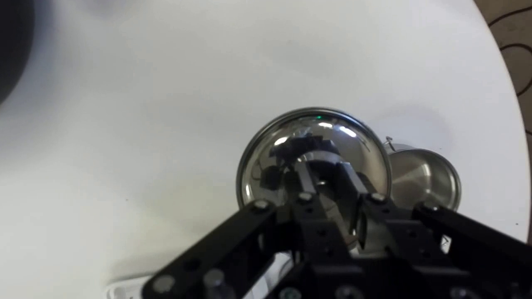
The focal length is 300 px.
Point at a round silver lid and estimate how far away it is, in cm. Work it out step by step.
Pixel: (314, 133)
Edges: (240, 160), (384, 149)
Apparent size = √((384 − 240)² + (160 − 149)²) = 144 px
Actual size ≈ 9.1 cm
Depth = focal length × actual size / apparent size = 300 × 9.1 / 144 = 19.0 cm
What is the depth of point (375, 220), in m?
0.112
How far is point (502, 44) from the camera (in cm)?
105.7
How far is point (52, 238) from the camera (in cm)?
32.7
